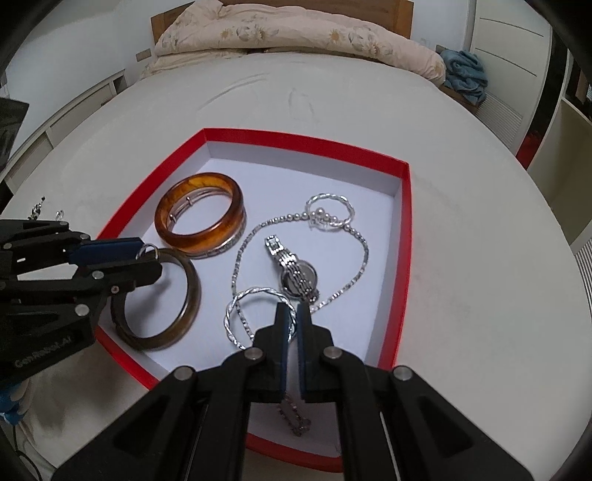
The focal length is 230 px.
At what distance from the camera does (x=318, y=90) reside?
0.384 meters

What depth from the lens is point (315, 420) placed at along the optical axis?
9.7cm

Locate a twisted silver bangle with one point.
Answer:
(236, 307)

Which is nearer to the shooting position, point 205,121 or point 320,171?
point 320,171

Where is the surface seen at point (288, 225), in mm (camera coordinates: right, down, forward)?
(-3, -18, 170)

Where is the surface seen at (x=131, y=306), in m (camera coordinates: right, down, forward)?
(-0.118, 0.042, 0.133)

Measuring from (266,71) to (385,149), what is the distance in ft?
1.678

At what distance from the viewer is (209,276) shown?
0.147m

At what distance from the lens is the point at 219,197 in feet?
0.619

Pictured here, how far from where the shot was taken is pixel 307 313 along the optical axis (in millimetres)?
108

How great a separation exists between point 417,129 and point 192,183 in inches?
13.48

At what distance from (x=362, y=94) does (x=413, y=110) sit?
0.114 metres

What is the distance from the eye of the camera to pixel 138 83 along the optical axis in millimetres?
835

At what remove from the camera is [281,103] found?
0.332 meters

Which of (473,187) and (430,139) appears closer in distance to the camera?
(473,187)

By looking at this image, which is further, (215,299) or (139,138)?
(139,138)

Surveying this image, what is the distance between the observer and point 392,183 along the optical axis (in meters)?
0.174

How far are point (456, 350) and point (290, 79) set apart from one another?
1.958 ft

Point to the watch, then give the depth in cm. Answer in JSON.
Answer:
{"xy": [293, 272], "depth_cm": 13.6}
